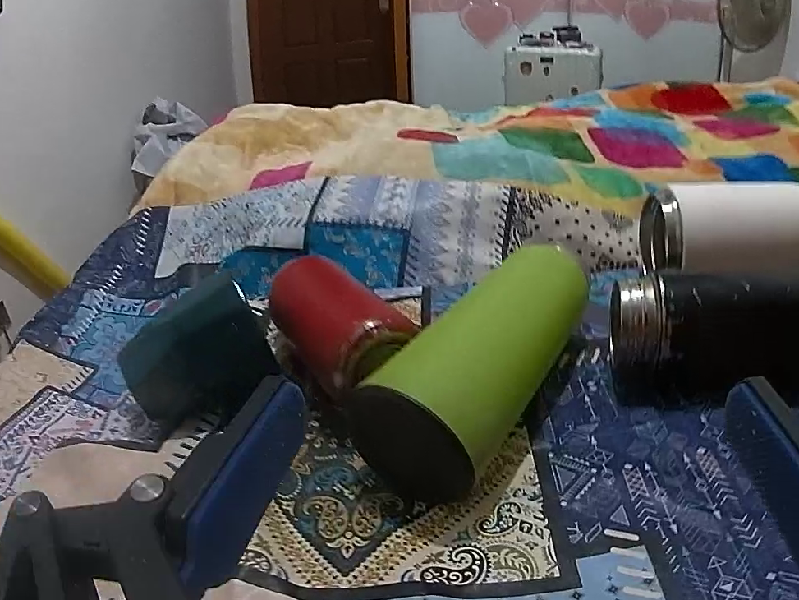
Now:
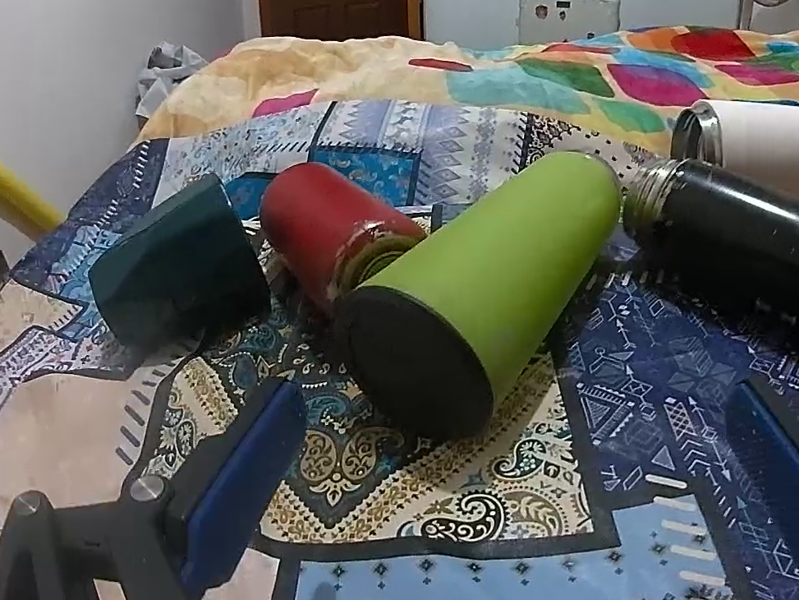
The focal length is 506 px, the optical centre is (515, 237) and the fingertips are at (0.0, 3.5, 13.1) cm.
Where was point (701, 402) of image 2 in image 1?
[655, 467]
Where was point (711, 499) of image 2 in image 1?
[659, 549]
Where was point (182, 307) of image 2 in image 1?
[204, 389]
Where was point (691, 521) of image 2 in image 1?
[642, 567]
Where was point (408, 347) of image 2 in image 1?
[404, 431]
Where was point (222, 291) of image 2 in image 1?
[239, 375]
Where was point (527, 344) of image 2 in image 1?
[506, 421]
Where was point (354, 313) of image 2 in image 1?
[359, 405]
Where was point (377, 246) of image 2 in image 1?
[375, 342]
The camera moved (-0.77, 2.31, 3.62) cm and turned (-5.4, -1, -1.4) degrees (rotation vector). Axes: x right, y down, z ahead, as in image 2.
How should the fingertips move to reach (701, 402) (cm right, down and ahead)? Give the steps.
Match in image 1: (655, 467)
Lens distortion: large, but it has little effect on this depth
Without the rotation = (655, 467) rotated by (5.4, 1, 1.4) degrees = (654, 416)
Parallax in x = 654 − 701 = -47 px
Pixels from centre = 654 − 515 = 139 px
Depth = (focal length × move right − pixels from centre × move ahead) / parallax = (506 × (-0.77) − 139 × 3.62) / (-47) = (-389.62 − 503.18) / (-47) = -892.8 / (-47) = 19.0 cm
Right of the camera ≈ 7.6 cm
Down from the camera ≈ 6.8 cm
Offset = (right, down, depth) − fingertips = (7.6, 6.8, 19.0) − (0.0, 3.5, 13.1) = (7.6, 3.3, 5.9) cm
Between the fingers? no
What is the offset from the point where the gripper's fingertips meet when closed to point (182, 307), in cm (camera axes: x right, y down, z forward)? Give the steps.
Match in image 1: (204, 389)
Lens distortion: too large to triangulate
Depth by eye ≈ 20.4 cm
Right of the camera ≈ -16.1 cm
Down from the camera ≈ 3.4 cm
Offset = (right, down, depth) − fingertips = (-16.1, 3.4, 20.4) − (0.0, 3.5, 13.1) = (-16.1, -0.1, 7.3) cm
Between the fingers? no
